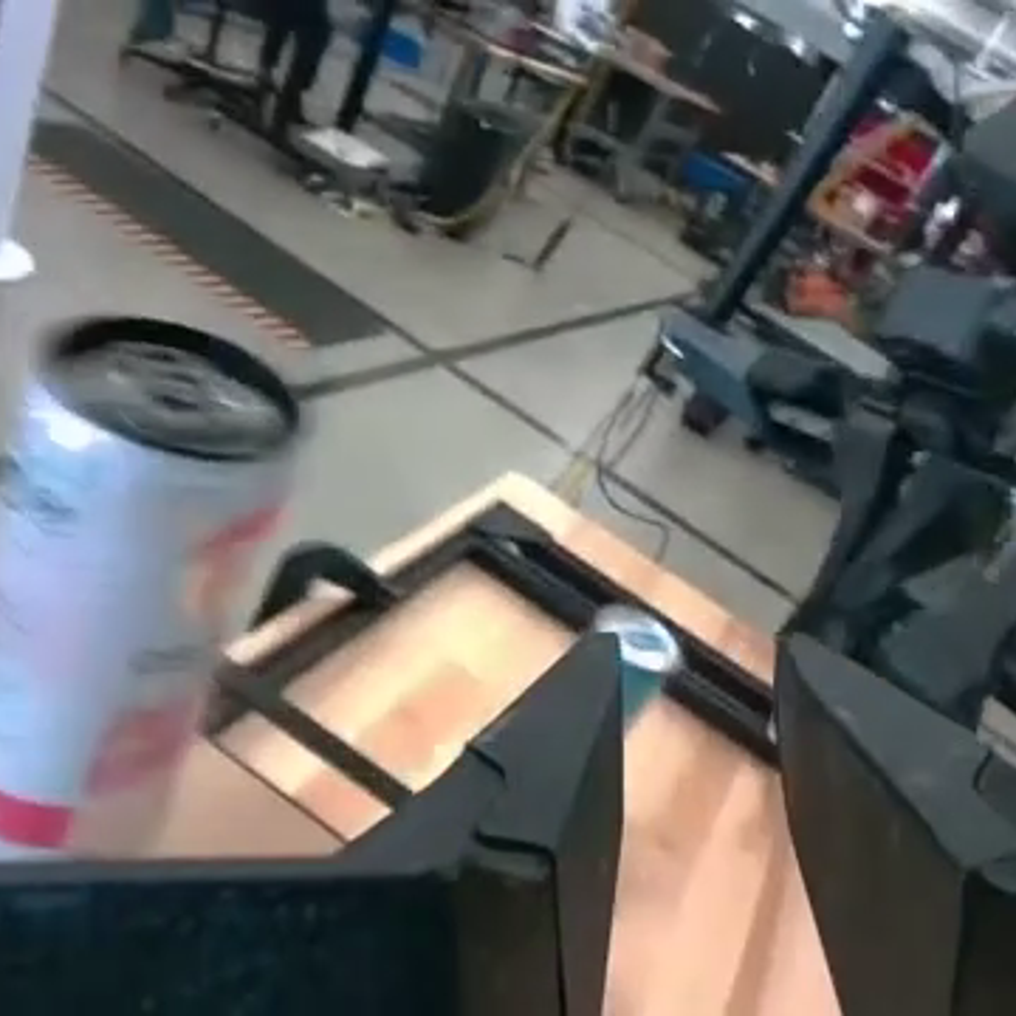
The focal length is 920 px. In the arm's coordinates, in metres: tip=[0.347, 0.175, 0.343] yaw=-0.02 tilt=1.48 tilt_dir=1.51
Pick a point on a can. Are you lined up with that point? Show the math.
Can: at (111, 596)
Where the gripper would land, going straight down: below the image
Offset right in the image ≈ -0.092 m
Offset up in the image ≈ 0.077 m
Image right, in the arm's axes = (cos(yaw), sin(yaw)) = (cos(-0.02), sin(-0.02)) = (1.000, -0.020)
Image up, in the arm's axes = (-sin(yaw), cos(yaw)) = (0.020, 1.000)
Move = offset right × image right + offset up × image up = -0.092 × (1.000, -0.020) + 0.077 × (0.020, 1.000) = (-0.090, 0.079) m
New position = tip + move = (0.347, 0.175) + (-0.090, 0.079) = (0.257, 0.254) m
Distance to move = √((-0.090)² + 0.079²) = 0.120 m
Lined up (within 0.02 m)? 0.120 ≥ 0.02, so no
